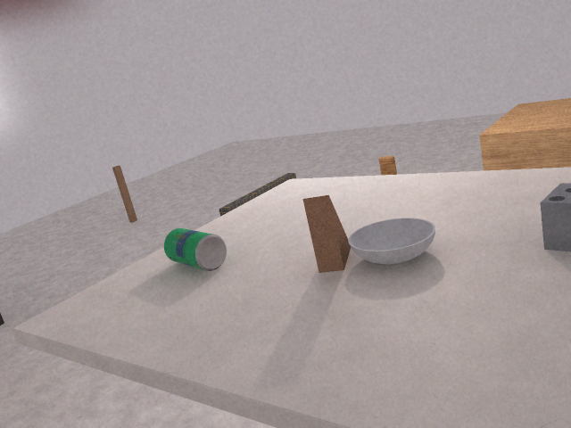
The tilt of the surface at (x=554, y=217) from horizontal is 90 deg.
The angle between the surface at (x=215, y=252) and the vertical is 0 deg.
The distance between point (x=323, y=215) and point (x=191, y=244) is 10.5 inches.
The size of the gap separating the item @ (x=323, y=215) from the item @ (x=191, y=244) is 7.2 inches.
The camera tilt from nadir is 74 deg.
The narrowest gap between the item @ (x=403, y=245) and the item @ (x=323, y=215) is 0.4 inches.
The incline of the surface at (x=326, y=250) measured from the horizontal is 90 deg.
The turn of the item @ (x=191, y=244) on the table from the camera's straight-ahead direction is 38 deg.
